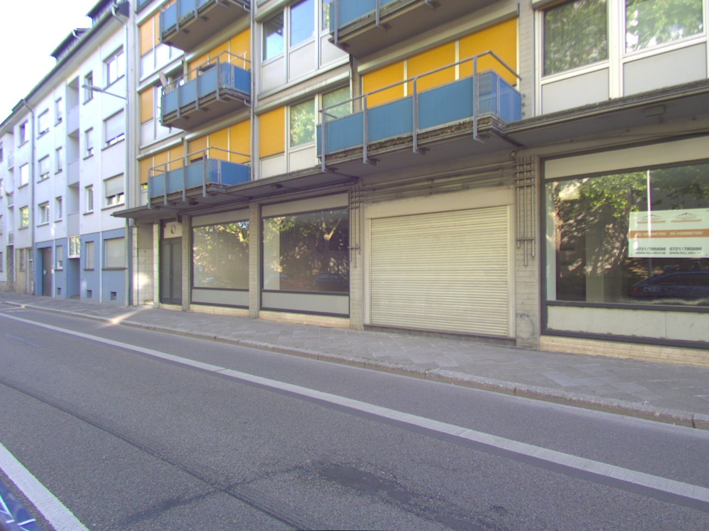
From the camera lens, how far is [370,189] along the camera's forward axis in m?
10.3

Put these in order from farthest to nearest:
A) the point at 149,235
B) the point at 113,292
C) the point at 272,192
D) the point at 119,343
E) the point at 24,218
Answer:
1. the point at 24,218
2. the point at 113,292
3. the point at 149,235
4. the point at 272,192
5. the point at 119,343

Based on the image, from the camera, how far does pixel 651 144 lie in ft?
22.8

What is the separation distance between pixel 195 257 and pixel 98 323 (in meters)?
3.75

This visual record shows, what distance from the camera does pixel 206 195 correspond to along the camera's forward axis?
1230 cm

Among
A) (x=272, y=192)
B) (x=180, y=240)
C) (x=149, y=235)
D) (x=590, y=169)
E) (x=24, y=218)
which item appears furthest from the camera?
(x=24, y=218)

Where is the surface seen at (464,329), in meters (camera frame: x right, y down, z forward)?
(2.18, 1.24, 8.89)

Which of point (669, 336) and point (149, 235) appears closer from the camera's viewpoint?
point (669, 336)

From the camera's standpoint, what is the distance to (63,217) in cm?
2437

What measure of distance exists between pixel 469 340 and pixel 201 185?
8.44m

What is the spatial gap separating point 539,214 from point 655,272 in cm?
1401

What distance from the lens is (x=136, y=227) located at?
18.2 meters

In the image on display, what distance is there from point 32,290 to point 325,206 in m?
26.4

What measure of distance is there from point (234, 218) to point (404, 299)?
268 inches

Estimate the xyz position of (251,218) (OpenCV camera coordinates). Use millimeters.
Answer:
(-3068, -1365, 13147)

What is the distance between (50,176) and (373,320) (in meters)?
25.4

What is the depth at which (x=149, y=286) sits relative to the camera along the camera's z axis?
60.9ft

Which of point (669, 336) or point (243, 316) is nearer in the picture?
point (669, 336)

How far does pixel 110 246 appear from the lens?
20265 mm

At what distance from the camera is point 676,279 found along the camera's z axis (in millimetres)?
18082

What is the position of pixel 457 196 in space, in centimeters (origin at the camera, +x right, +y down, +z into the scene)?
(207, -135, 897)

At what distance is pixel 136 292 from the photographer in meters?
18.2

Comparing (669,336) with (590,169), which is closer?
(669,336)
